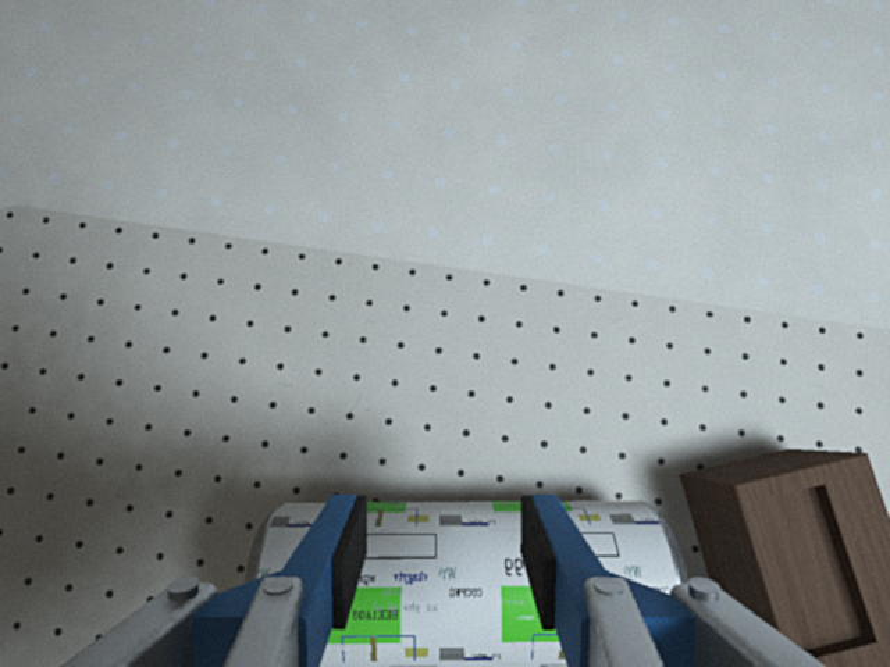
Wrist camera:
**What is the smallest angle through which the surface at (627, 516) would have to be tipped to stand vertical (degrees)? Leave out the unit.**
27

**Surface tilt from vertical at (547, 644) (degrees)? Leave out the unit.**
67

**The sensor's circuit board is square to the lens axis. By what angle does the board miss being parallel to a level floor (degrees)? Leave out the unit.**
10

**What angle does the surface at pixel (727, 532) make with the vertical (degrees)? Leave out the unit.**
0

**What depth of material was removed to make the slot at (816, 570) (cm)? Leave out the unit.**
0.6

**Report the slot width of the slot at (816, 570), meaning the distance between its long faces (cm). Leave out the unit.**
2.3

